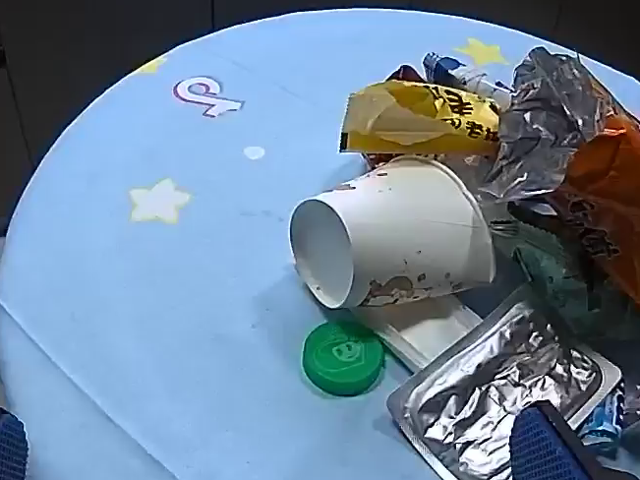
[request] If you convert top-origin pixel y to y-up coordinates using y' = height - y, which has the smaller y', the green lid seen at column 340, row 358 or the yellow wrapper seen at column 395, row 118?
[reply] the green lid
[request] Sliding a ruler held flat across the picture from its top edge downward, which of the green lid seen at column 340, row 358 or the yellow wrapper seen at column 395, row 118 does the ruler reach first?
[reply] the yellow wrapper
